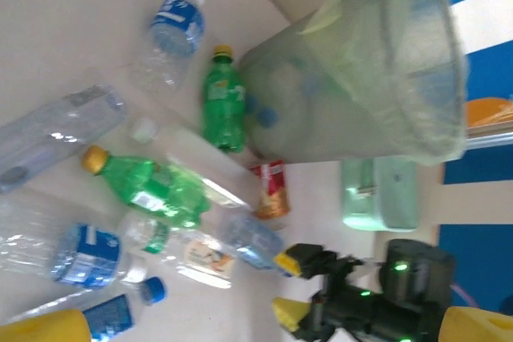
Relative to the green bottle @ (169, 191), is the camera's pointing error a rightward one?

Yes.

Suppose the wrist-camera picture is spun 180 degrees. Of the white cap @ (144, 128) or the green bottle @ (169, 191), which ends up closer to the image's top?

The green bottle.

